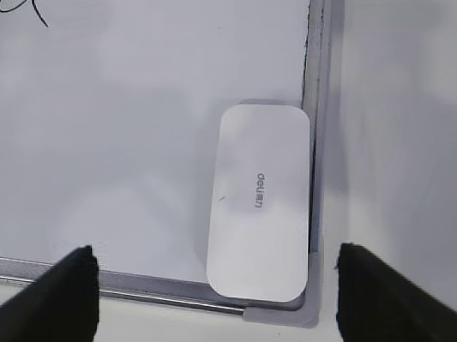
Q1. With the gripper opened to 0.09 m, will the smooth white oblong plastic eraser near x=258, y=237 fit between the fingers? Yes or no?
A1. yes

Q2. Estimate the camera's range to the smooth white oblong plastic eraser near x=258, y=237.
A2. I'd estimate 26.3 cm.

